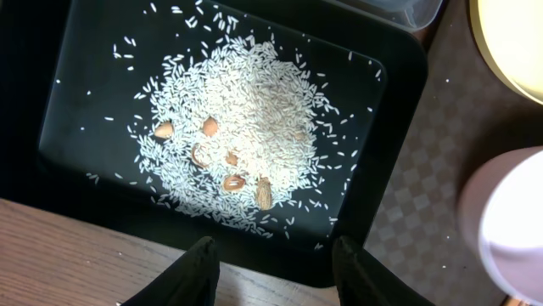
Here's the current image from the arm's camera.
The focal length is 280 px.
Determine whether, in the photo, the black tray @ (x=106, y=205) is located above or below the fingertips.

In the photo, the black tray @ (x=106, y=205) is above the fingertips.

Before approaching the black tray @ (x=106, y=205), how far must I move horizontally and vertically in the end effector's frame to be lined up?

The gripper should go 0.129 metres left and 0.057 metres down.

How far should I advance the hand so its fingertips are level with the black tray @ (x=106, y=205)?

The black tray @ (x=106, y=205): 0.102 metres.

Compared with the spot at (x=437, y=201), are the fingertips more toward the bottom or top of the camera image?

The fingertips are nearer the bottom of the camera image than the spot at (x=437, y=201).

